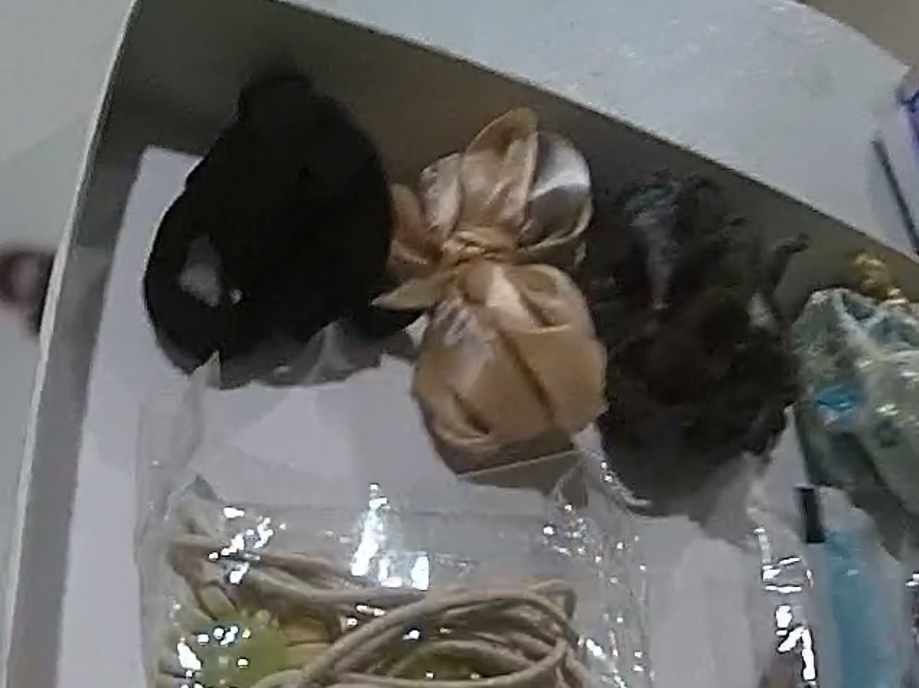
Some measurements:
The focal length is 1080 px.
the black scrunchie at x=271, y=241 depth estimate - 10 inches
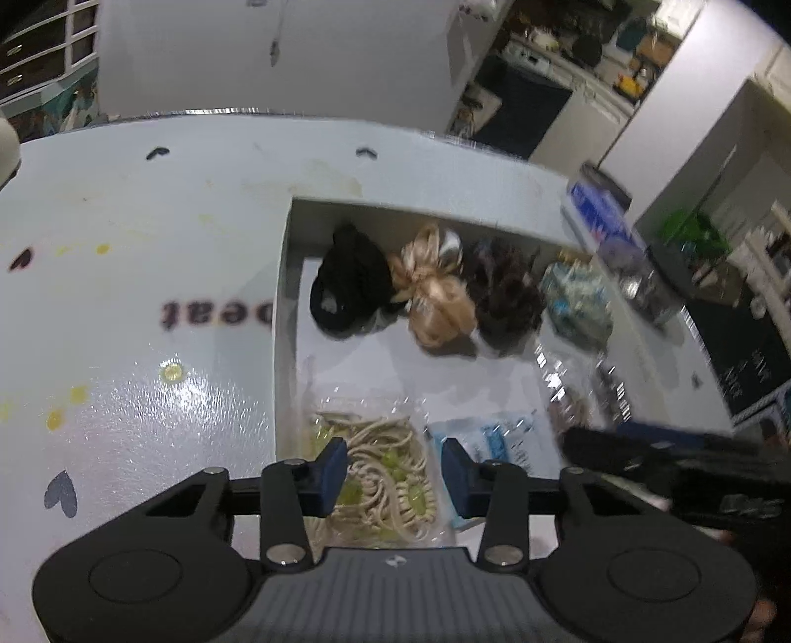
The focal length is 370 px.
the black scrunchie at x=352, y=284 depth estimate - 10 inches
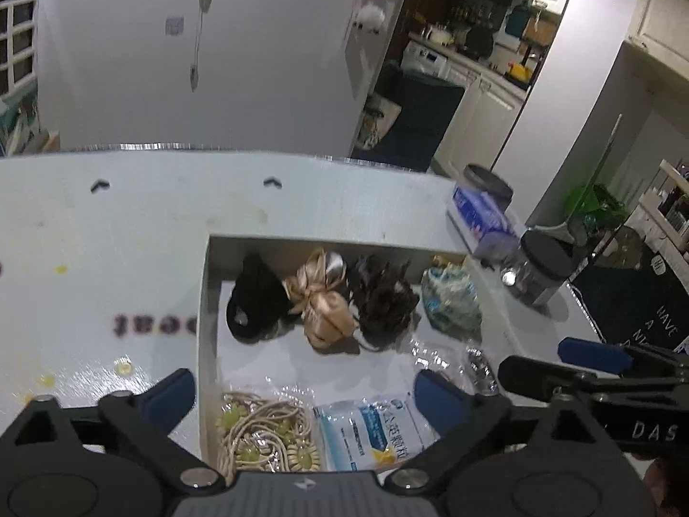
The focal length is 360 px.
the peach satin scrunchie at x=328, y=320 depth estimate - 13 inches
